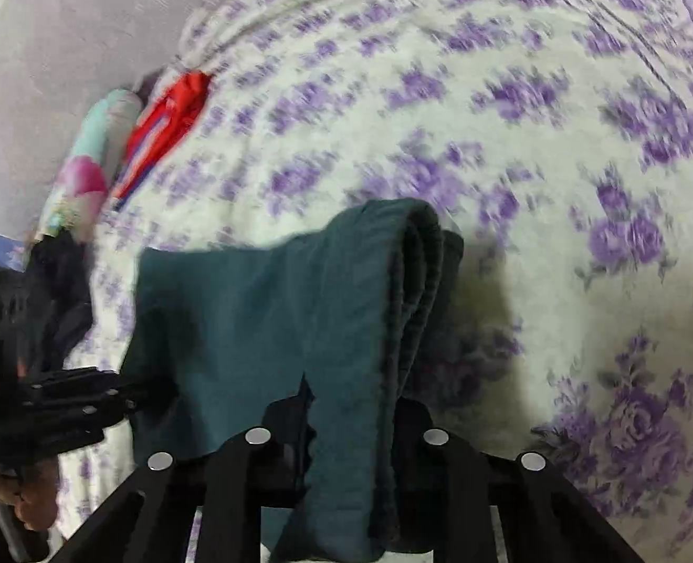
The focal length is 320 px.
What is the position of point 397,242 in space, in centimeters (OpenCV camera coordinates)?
(1.5, -1.1, 9.3)

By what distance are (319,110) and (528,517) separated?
267mm

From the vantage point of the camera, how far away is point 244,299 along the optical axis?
0.163 meters

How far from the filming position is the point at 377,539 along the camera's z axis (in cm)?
6.0

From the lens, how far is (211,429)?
0.531ft

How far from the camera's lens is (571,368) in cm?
9.6

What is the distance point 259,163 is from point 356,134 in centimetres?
8.9

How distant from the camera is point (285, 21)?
0.344 metres

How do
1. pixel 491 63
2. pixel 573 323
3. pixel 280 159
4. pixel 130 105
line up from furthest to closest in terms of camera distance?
pixel 130 105, pixel 280 159, pixel 491 63, pixel 573 323

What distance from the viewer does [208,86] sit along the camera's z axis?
1.350ft

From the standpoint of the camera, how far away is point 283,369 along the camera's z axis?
0.145 m

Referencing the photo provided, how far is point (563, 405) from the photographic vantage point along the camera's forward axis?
9.3 centimetres

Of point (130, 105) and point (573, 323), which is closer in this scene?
point (573, 323)

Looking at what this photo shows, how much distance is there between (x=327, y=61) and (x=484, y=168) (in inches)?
8.35

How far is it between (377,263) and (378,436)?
0.047m

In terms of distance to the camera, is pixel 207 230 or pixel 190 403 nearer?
pixel 190 403

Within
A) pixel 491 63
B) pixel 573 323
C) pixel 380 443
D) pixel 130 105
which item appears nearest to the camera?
pixel 380 443

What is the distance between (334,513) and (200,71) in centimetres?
59.0

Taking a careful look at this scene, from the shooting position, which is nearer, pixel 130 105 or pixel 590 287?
pixel 590 287

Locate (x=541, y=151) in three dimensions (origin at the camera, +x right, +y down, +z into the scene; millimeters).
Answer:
(96, -65, 130)

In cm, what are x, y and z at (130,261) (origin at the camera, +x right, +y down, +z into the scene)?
(-26.5, -2.7, 33.3)

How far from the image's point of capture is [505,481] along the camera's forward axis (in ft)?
0.206

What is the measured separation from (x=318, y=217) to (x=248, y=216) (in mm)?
66
